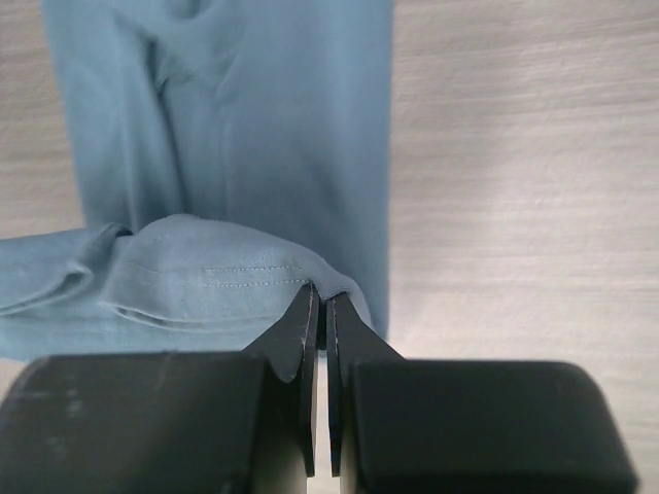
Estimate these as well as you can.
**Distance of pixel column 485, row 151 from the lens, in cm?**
About 26 cm.

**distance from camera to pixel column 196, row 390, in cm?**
About 3 cm.

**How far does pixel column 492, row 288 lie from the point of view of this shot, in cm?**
About 27 cm.

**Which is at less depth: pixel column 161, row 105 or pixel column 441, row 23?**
Pixel column 441, row 23.

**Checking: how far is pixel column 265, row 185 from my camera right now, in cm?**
About 29 cm.

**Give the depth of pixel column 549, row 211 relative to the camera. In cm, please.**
About 26 cm.

